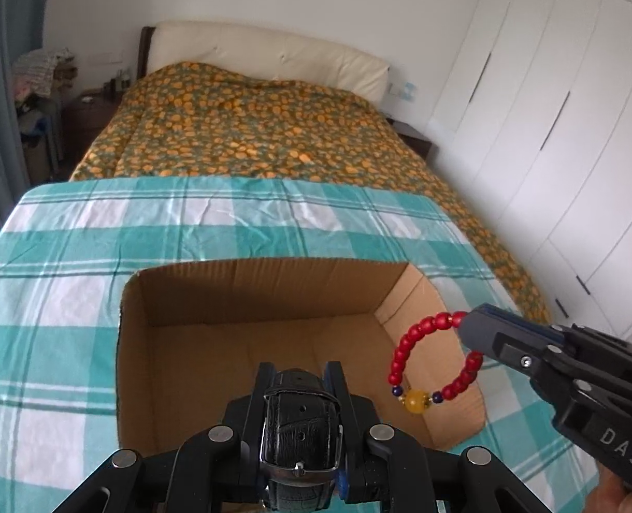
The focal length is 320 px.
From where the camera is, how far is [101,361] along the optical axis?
0.252 m

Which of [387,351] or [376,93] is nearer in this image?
[387,351]

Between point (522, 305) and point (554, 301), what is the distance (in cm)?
87.6

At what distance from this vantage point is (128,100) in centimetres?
144.6

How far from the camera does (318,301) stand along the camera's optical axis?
34.6cm

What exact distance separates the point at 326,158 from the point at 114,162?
91.8 cm

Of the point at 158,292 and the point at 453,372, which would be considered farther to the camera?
the point at 453,372

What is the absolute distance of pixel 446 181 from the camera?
8.188 ft

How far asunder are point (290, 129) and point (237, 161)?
522mm

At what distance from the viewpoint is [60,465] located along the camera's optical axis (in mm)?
163

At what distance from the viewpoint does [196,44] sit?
1.574m

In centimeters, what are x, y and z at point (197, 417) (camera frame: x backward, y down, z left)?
(-24.3, 14.1, 10.5)

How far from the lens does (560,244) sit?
5.081ft

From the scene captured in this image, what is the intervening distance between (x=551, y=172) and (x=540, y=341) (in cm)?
211.4

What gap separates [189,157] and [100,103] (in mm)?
1160

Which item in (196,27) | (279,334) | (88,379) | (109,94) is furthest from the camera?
(109,94)

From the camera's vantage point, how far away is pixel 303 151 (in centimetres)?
144.3

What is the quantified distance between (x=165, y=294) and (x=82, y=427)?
0.501ft

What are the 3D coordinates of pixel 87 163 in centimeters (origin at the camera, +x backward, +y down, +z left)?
(-94.5, -37.8, 84.3)

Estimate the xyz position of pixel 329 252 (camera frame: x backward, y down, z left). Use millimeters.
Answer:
(-472, -6, -19)

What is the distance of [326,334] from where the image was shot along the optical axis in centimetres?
35.5

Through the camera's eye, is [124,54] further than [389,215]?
Yes

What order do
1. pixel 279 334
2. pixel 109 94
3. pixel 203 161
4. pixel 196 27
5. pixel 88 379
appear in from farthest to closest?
pixel 109 94
pixel 196 27
pixel 203 161
pixel 279 334
pixel 88 379
